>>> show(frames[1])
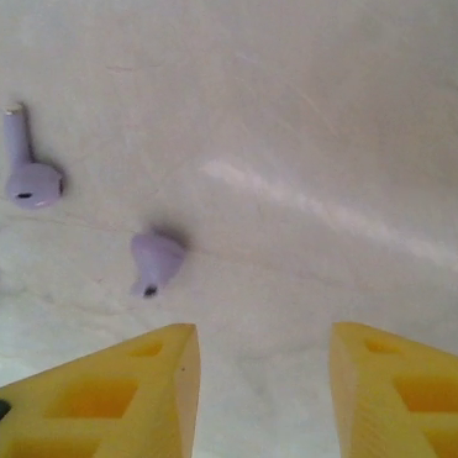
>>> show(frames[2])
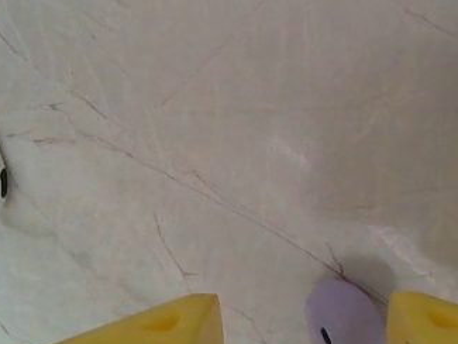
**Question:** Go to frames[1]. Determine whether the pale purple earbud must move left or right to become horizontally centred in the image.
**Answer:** Right.

